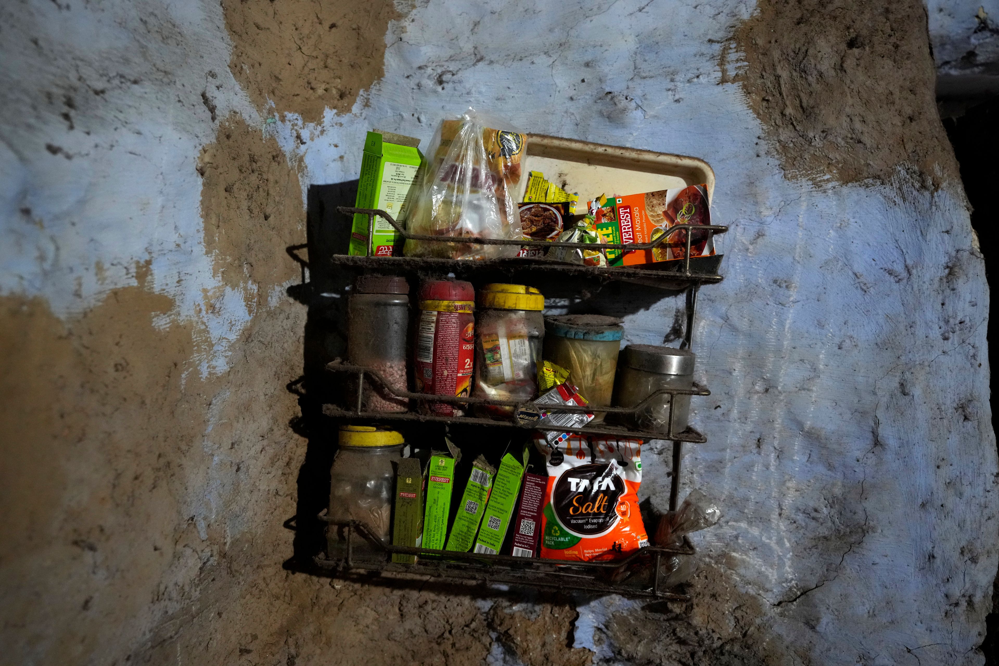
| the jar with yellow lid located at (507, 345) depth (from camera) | 822 mm |
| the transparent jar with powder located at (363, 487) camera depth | 844 mm |
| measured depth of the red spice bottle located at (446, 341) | 800 mm |
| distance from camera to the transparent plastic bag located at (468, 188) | 809 mm |
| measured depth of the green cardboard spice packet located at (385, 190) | 822 mm |
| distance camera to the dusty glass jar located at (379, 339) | 826 mm |
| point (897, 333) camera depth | 917 mm |
